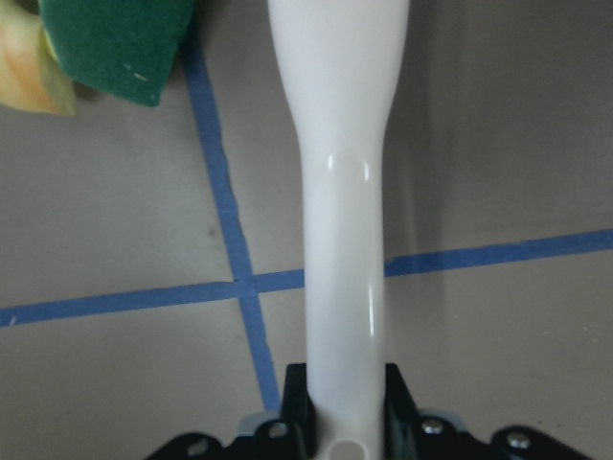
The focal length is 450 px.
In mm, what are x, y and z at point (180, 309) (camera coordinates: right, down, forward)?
(-62, 38, 216)

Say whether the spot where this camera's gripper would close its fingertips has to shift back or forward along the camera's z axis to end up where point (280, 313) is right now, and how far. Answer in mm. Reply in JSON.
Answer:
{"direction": "forward", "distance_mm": 55}

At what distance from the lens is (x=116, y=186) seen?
0.193m

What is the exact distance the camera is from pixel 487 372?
227 mm

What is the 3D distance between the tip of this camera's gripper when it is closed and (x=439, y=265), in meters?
0.078

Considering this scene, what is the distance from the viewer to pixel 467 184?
19.0cm

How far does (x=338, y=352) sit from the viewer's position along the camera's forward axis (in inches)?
5.04

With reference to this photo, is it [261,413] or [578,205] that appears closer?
[578,205]

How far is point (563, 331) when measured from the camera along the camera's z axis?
0.711ft

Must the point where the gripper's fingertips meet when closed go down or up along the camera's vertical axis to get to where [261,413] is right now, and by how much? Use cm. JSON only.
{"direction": "down", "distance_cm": 4.0}

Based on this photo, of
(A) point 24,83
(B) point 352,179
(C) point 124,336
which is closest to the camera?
(B) point 352,179

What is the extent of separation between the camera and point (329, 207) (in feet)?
0.422

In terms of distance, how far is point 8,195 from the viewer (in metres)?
0.196

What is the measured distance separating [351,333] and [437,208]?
8.9 cm

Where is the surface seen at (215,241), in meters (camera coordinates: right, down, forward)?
(-0.042, 0.004, 0.202)

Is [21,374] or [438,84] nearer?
[438,84]

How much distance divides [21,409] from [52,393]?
23 millimetres

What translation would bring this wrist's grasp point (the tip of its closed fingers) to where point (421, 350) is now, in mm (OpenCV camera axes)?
(45, 2, 62)

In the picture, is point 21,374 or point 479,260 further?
point 21,374

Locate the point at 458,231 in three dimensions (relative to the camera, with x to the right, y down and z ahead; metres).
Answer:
(0.067, 0.000, 0.198)

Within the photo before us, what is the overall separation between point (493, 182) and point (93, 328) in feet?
0.659

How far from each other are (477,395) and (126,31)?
23.0 centimetres

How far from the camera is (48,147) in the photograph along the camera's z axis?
187 mm

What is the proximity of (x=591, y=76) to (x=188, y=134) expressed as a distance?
16.2cm

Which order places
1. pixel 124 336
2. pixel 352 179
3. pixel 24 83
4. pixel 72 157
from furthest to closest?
pixel 124 336 → pixel 72 157 → pixel 24 83 → pixel 352 179

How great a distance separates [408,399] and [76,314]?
16.8 cm

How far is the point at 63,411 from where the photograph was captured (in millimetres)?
242
